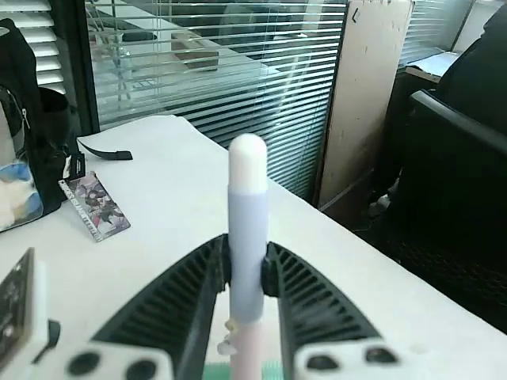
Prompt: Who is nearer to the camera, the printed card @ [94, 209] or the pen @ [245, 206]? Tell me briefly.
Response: For the printed card @ [94, 209] versus the pen @ [245, 206], closer to the camera is the pen.

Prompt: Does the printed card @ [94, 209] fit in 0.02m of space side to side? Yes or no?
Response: no

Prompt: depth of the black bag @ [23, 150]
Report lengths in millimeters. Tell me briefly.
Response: The estimated depth of the black bag @ [23, 150] from the camera is 375mm.

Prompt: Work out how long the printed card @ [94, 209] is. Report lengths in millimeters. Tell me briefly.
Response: The estimated length of the printed card @ [94, 209] is 79mm.

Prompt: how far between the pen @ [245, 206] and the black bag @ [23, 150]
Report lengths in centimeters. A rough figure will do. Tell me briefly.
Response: Between the pen @ [245, 206] and the black bag @ [23, 150], the distance is 35cm.

